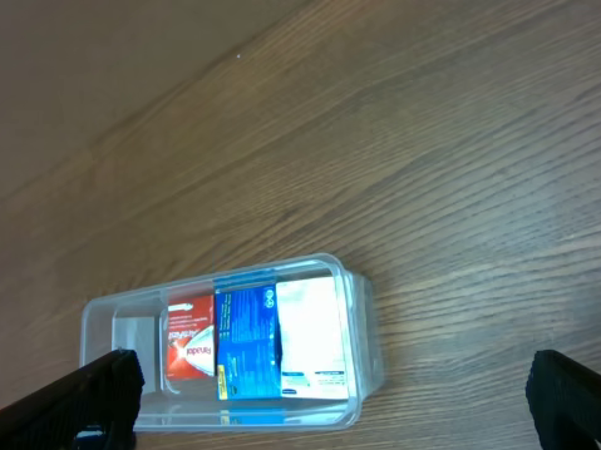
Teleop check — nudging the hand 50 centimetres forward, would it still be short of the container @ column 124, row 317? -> no
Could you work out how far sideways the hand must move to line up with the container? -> 23.6 centimetres to the left, more or less.
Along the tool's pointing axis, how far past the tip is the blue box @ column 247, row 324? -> Something like 26.9 centimetres.
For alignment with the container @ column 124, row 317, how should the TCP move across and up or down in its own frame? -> The gripper should go 23.6 centimetres to the left and 21.9 centimetres down.
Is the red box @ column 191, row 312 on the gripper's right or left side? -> Left, as far as I can tell.
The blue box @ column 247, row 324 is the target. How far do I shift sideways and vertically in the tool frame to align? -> Aligning the claw with the blue box @ column 247, row 324 in gripper coordinates takes 8.6 centimetres to the left and 19.9 centimetres down.
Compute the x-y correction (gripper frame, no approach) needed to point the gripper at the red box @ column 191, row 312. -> To center the red box @ column 191, row 312 on the tool axis, the gripper moves 15.9 centimetres to the left and 21.3 centimetres down.
